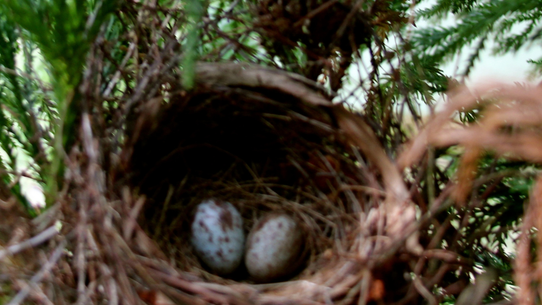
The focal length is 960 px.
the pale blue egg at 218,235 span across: 2.0 centimetres
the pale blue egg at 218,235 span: 2.8 centimetres
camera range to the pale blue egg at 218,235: 35.0 centimetres
